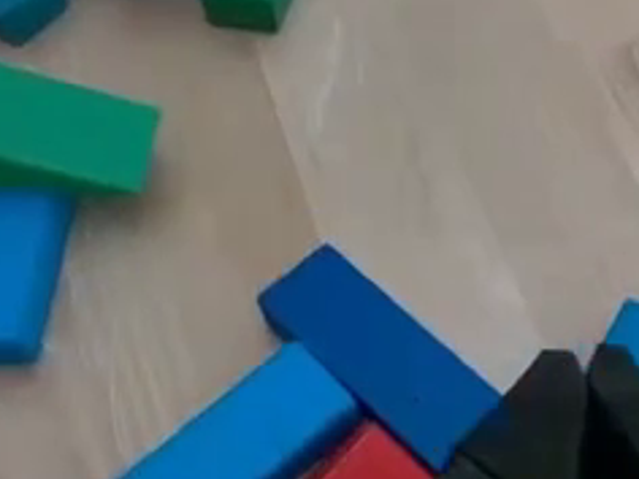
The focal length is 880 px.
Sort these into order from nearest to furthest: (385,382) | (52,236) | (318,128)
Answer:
(385,382) < (52,236) < (318,128)

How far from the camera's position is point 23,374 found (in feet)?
0.802

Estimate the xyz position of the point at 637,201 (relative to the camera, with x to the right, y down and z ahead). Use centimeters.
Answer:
(9.4, -1.1, 24.7)

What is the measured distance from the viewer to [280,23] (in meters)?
0.297

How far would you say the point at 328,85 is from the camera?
284 mm

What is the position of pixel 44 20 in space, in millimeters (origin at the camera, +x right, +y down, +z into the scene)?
(-87, -71, 308)

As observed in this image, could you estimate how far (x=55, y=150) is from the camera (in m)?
0.250

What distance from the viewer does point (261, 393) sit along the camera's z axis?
0.217 m

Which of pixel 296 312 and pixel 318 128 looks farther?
pixel 318 128

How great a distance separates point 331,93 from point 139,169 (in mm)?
65

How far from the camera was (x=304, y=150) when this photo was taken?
0.892ft

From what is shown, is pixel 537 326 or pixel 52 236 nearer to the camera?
pixel 537 326

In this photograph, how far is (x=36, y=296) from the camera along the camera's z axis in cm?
24.4

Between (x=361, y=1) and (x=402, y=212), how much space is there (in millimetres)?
87

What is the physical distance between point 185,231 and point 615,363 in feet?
0.592

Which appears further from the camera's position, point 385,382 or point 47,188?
point 47,188

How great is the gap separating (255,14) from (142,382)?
12.5 cm

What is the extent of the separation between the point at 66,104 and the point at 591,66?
0.519ft

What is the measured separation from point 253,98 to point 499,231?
0.295 ft

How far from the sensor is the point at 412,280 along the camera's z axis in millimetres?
244

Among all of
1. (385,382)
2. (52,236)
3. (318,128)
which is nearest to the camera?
(385,382)

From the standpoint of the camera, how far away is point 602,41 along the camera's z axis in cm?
28.1

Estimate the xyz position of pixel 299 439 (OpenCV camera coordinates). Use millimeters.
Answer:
(-4, 47, 210)
